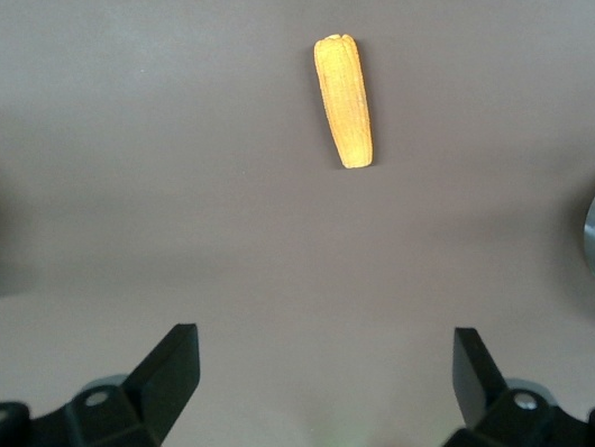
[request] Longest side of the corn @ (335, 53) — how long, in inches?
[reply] ~6 in.
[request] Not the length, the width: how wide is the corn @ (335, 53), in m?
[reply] ~0.05 m.
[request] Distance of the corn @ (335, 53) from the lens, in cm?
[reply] ~48 cm.
